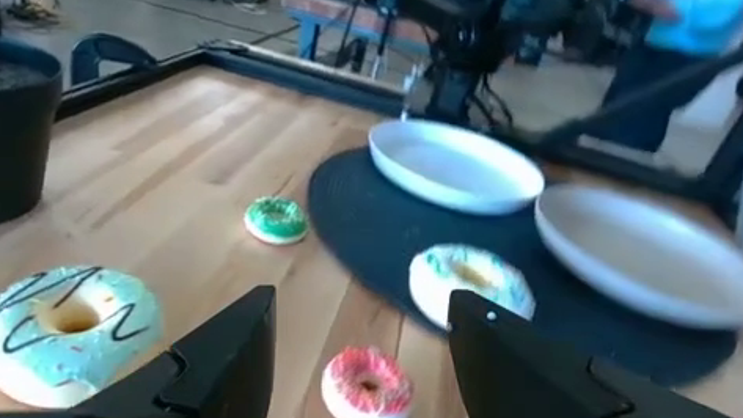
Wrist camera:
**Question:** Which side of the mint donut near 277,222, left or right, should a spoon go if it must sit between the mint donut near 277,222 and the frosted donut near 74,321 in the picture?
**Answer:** left

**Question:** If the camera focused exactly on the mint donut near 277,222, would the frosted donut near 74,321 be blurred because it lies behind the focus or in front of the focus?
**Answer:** in front of the focus

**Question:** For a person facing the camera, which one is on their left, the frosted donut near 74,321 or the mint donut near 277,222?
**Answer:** the mint donut

